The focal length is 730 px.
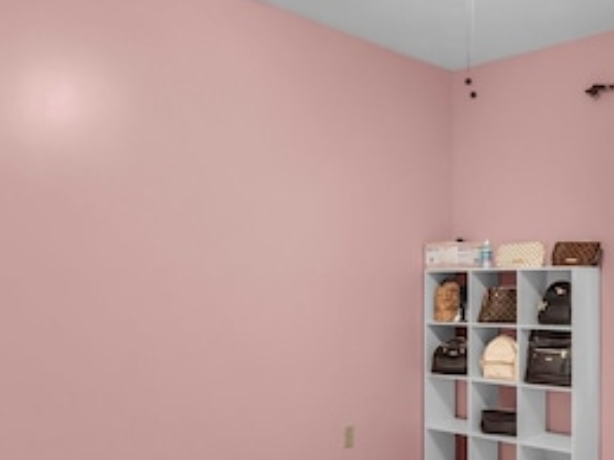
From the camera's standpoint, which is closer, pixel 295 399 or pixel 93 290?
pixel 93 290

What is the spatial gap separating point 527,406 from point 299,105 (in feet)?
6.82

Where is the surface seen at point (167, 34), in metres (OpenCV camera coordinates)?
(-0.59, -0.85, 3.29)

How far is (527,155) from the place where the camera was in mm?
4290

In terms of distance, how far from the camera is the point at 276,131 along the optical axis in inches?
146

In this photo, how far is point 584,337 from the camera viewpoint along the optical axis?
3.80m

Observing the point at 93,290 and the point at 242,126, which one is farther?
the point at 242,126

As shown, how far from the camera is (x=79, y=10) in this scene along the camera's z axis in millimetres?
3020

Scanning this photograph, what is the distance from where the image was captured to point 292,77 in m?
3.80

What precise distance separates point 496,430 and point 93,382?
2258mm

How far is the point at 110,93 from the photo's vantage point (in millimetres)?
3094

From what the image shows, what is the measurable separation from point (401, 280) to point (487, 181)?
2.76 ft

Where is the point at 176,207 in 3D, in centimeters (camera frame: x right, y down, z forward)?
(-56, -9, 328)

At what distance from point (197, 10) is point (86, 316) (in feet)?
4.80

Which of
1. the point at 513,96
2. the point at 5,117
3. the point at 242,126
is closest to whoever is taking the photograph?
the point at 5,117

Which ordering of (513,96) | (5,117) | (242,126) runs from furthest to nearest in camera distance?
1. (513,96)
2. (242,126)
3. (5,117)

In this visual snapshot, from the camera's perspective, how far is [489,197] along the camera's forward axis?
4.47 meters

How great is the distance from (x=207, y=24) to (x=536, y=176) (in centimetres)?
207

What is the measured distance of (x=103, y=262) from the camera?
3022 mm

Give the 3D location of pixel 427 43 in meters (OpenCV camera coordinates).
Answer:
(0.72, -1.07, 4.24)

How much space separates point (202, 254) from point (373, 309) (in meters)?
1.20

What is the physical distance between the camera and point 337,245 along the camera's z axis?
3.97 meters

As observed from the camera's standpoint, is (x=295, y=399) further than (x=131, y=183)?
Yes
